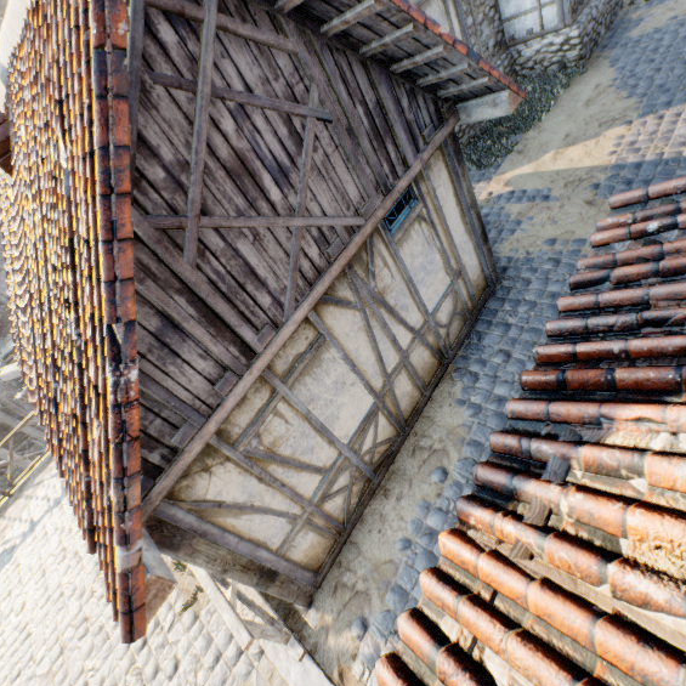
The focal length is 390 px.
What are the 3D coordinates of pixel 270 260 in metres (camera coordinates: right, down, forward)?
(-0.63, -0.71, 3.30)

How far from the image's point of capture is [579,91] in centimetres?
947

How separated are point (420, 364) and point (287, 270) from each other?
2.99 meters

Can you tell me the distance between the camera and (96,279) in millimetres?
2060

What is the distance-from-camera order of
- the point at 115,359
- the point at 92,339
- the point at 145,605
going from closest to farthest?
the point at 115,359
the point at 92,339
the point at 145,605

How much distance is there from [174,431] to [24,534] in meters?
9.23

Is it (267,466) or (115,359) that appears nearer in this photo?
(115,359)

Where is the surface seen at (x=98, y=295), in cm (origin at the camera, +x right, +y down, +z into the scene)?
(-135, -26, 208)

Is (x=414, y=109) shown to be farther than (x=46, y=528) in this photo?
No

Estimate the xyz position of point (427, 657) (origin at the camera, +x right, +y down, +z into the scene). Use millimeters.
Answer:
(324, 1213, 1559)

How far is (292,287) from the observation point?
11.4 ft

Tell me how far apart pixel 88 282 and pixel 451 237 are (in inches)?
184

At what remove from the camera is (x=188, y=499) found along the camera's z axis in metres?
3.52

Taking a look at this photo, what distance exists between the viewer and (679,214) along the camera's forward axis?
2.24 m

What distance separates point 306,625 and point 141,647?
9.24 feet

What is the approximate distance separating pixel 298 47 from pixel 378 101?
1041 mm

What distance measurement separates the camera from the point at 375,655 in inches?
172

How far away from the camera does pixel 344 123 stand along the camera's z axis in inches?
140

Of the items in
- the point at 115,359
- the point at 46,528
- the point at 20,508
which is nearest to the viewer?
the point at 115,359

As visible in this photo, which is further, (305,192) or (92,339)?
(305,192)

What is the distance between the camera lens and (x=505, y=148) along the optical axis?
9.12 metres

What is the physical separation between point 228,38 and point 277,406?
313 cm

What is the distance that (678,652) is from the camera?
115cm
